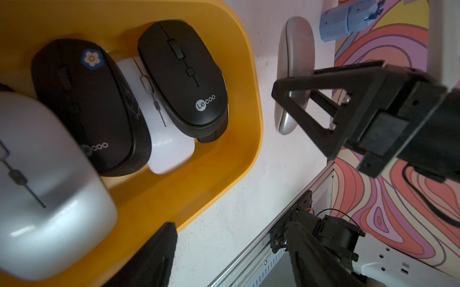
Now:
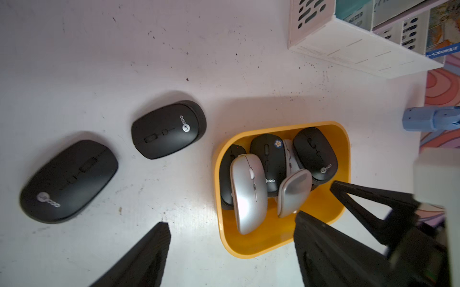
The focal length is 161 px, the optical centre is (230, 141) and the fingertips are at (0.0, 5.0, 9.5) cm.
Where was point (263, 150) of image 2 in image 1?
[58, 82]
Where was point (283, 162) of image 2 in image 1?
[118, 101]
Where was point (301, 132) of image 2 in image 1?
[150, 30]
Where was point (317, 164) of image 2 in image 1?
[190, 95]
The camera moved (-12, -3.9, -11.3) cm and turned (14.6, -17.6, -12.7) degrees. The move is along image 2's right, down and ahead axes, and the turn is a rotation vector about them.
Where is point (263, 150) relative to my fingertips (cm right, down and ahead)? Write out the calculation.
Same point in image 1: (58, 82)
Lens distortion: small
Corrected for the turn = (58, 82) rotated by (-14.6, 17.6, 12.7) degrees = (154, 111)
Shift in x = 154 - 263 = -109 px
Pixels from centre = 154 - 230 = -76 px
Depth = (focal length * move right - pixels from centre * move ahead) / shift = (161 * (-12) - (-76) * (-11.3)) / (-109) = (-1932 - 858.8) / (-109) = -2790.8 / (-109) = 25.6 cm
Right of the camera = (x - centre x) * depth / focal length = (263 - 230) * 25.6 / 161 = 5.2 cm
Down from the camera = (y - centre y) * depth / focal length = (150 - 141) * 25.6 / 161 = 1.4 cm
From the fingertips = (right, down, depth) - fingertips = (5.2, 1.4, 25.6) - (0.0, 5.0, 9.5) = (5.2, -3.6, 16.1) cm
Would closing now pinch that exact spot? no
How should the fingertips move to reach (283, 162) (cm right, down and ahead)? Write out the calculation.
Same point in image 1: (118, 101)
Lens distortion: small
Corrected for the turn = (118, 101) rotated by (-14.6, 17.6, 12.7) degrees = (188, 131)
Shift in x = 188 - 283 = -95 px
Pixels from centre = 188 - 230 = -42 px
Depth = (focal length * move right - pixels from centre * move ahead) / shift = (161 * (-12) - (-42) * (-11.3)) / (-95) = (-1932 - 474.6) / (-95) = -2406.6 / (-95) = 25.3 cm
Right of the camera ≈ 8.3 cm
Down from the camera ≈ 3.1 cm
From the fingertips = (right, down, depth) - fingertips = (8.3, 3.1, 25.3) - (0.0, 5.0, 9.5) = (8.3, -1.9, 15.8) cm
Would closing now pinch that exact spot? no
